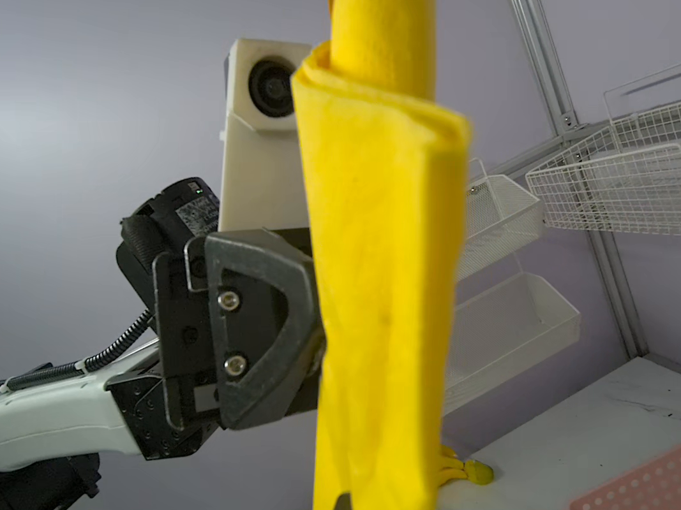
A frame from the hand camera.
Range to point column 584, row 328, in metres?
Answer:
Approximately 0.77 m.
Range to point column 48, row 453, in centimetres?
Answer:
Approximately 35 cm.
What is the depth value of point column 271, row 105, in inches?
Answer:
Approximately 7 in.
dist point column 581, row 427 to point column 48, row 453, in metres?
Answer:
Approximately 0.70 m.
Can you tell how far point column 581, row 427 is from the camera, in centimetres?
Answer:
Approximately 66 cm.
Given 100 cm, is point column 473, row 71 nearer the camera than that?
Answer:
Yes.
